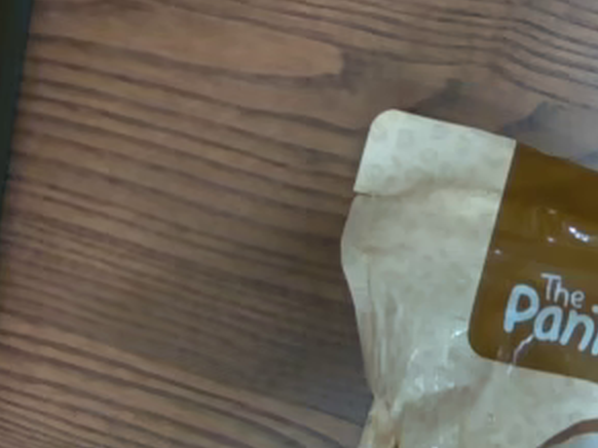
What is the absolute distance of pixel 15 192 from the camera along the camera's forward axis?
0.877 feet

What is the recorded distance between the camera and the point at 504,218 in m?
0.181

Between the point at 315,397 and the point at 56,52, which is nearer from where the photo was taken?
the point at 315,397

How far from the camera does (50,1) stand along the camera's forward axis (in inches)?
10.06

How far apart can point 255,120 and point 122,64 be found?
5.2cm

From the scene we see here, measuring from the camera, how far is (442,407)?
17.7 centimetres

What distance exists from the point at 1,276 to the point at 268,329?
0.343ft

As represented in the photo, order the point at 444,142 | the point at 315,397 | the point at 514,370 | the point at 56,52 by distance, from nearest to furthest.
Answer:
the point at 514,370, the point at 444,142, the point at 315,397, the point at 56,52

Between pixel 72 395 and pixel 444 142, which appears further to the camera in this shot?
pixel 72 395

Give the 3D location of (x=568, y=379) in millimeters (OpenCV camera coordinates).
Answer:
(73, 42, 170)

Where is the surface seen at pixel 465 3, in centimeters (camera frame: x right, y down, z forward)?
(5.2, -6.9, 20.6)

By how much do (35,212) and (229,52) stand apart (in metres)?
0.094

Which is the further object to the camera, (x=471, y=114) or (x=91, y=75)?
(x=91, y=75)

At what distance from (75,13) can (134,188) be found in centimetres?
6.3

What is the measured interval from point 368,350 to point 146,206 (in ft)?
0.330

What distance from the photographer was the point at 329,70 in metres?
0.223

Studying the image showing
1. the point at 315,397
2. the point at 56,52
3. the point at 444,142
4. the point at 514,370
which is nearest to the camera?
the point at 514,370

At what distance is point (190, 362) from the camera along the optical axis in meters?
0.250

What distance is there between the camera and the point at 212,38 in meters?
0.236

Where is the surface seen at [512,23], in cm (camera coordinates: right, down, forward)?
(6.6, -6.3, 20.1)

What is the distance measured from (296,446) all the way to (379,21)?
5.83 inches

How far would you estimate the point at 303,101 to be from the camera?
0.227 metres

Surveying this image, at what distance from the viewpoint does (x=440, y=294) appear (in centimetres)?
17.9
